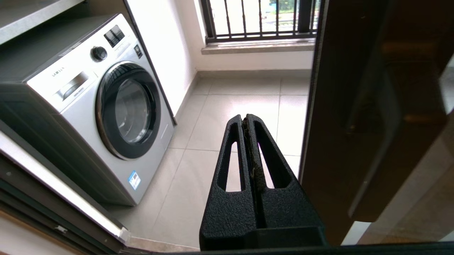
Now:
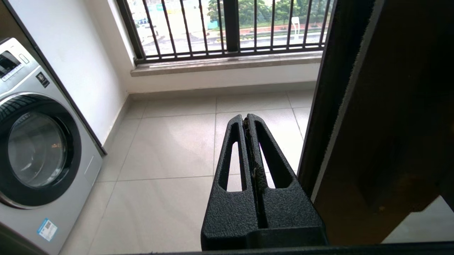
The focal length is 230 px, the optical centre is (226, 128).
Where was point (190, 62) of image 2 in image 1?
[259, 42]
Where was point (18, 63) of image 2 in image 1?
[123, 35]
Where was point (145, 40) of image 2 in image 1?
[218, 20]
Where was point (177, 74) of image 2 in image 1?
[245, 54]
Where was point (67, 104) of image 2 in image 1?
[153, 75]
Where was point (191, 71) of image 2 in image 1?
[259, 51]
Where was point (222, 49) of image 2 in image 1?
[293, 30]
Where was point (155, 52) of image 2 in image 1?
[226, 31]
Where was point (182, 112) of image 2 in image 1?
[247, 91]
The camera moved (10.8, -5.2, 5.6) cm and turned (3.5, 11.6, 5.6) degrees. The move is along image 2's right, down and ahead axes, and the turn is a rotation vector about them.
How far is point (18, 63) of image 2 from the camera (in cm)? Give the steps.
In image 1: (123, 35)
Lens distortion: small
With the camera's turn undone = (123, 35) rotated by (-3.5, -11.6, -5.6) degrees = (55, 54)
Disparity in x = 55 - 18 = 37 px
Pixels from centre = 55 - 226 = -171 px
Depth = (focal length * move right - pixels from centre * move ahead) / disparity = (230 * 10.8 - (-171) * 5.6) / 37 = (2484 - (-957.6)) / 37 = 3441.6 / 37 = 93.0 cm
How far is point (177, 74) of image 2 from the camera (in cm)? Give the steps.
In image 1: (245, 54)
Lens distortion: small
With the camera's turn undone = (245, 54) rotated by (-3.5, -11.6, -5.6) degrees = (192, 70)
Disparity in x = 192 - 177 = 15 px
Pixels from centre = 192 - 226 = -34 px
Depth = (focal length * move right - pixels from centre * move ahead) / disparity = (230 * 10.8 - (-34) * 5.6) / 15 = (2484 - (-190.4)) / 15 = 2674.4 / 15 = 178.3 cm
